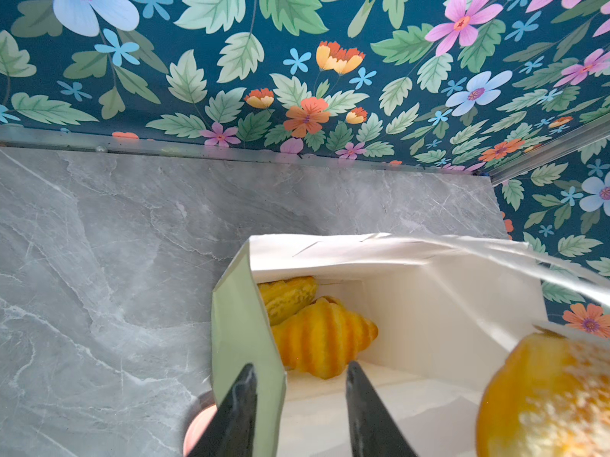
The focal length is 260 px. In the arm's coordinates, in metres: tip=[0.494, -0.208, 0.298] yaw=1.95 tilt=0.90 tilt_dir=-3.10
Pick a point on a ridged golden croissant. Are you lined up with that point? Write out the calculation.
Ridged golden croissant: at (321, 338)
Where the gripper would land if it went straight down: (219, 348)
Gap right in the picture: about 0.084 m
Gap up in the picture: about 0.011 m
Picture right, in the arm's axes = (cos(yaw), sin(yaw)) = (cos(1.95), sin(1.95)) = (-0.370, 0.929)
Picture up, in the arm's axes = (-sin(yaw), cos(yaw)) = (-0.929, -0.370)
Move = gap right * picture right + gap up * picture up = 0.084 * (-0.370, 0.929) + 0.011 * (-0.929, -0.370) = (-0.041, 0.074) m
Goal = tip + move = (0.494, -0.208) + (-0.041, 0.074) = (0.453, -0.134) m
Length of the move = sqrt((-0.041)^2 + 0.074^2) = 0.085 m
Lined up (within 0.02 m)? 0.085 >= 0.02, so no
